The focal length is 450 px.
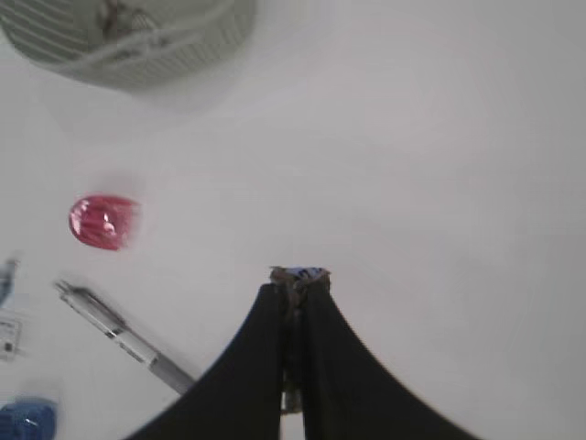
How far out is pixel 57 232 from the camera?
34.4 centimetres

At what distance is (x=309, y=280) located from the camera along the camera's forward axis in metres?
0.116

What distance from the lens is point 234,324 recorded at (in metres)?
0.335

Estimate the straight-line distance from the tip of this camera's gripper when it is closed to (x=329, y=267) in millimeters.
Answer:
213

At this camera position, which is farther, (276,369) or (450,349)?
(450,349)

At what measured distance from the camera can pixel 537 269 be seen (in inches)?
12.67

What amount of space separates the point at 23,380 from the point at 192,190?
194mm

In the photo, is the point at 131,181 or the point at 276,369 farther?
the point at 131,181

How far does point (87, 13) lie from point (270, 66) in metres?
0.142

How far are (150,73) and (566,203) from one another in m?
0.300

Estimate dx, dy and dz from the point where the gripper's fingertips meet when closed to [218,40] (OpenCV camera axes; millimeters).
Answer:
(-46, -126, 159)

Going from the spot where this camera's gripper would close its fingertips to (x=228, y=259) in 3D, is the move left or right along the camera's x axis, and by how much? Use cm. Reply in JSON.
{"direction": "left", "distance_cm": 4.9}

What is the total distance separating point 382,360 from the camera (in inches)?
12.90

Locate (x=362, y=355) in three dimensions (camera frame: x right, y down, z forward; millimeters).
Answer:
(12, 28, 83)

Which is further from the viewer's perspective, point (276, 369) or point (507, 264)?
point (507, 264)

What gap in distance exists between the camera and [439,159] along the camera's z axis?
0.327 meters

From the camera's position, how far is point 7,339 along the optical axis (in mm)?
337

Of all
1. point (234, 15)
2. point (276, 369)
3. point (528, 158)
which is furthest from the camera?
point (528, 158)

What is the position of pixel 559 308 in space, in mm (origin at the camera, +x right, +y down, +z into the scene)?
(187, 75, 321)

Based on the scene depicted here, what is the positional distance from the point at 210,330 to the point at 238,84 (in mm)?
185

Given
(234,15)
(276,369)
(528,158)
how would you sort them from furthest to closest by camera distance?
(528,158), (234,15), (276,369)

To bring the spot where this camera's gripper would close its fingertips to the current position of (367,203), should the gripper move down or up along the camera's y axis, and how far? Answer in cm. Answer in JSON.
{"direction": "up", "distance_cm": 2.6}

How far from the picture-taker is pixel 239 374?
77 millimetres

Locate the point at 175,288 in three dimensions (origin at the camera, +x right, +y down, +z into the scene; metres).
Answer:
(-0.090, 0.064, 0.338)

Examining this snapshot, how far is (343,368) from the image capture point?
0.256ft

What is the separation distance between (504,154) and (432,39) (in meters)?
0.098

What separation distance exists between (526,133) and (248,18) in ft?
0.691
